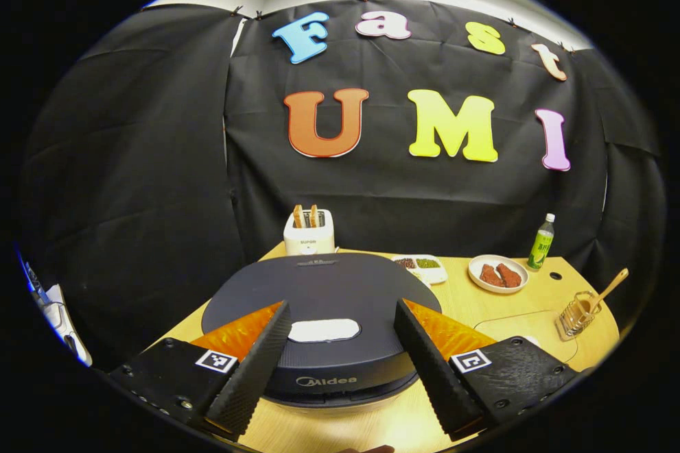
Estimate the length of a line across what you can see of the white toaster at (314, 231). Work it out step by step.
Physical span ≈ 13.6 cm
Edge pixels: (283, 234), (333, 230)
Span in pixels = √((333 - 283)² + (234 - 230)²) = 50 px
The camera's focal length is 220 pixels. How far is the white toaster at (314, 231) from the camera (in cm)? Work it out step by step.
Distance = focal length · physical span / span in pixels = 220 · 13.6 / 50 = 59.8 cm
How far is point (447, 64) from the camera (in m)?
0.62
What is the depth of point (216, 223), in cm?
83.7
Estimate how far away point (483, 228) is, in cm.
75.6
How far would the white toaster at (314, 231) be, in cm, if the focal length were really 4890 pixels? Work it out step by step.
Distance = focal length · physical span / span in pixels = 4890 · 13.6 / 50 = 1330.1 cm
